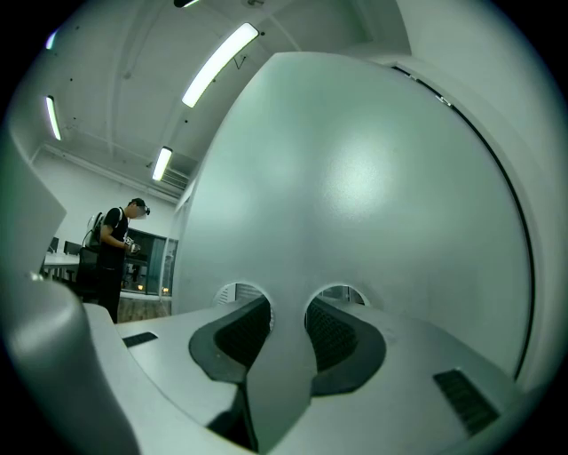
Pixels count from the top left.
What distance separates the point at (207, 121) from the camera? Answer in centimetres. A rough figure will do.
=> 201 centimetres.
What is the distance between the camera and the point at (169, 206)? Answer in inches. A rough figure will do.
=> 130 inches.
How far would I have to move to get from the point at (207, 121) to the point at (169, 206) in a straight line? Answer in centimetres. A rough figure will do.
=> 274 centimetres.
